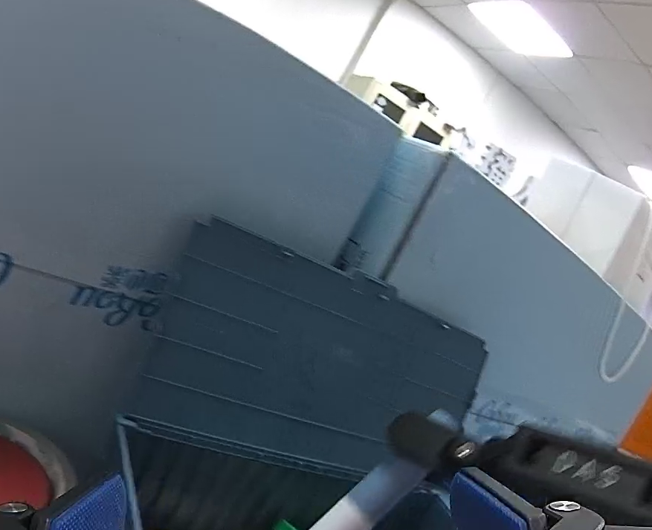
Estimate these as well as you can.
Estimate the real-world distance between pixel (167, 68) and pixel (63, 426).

approx. 18.5 cm

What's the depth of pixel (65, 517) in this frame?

approx. 9.5 cm

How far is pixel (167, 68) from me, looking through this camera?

approx. 22.4 cm

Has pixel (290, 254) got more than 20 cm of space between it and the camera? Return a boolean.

true

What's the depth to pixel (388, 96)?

approx. 380.9 cm

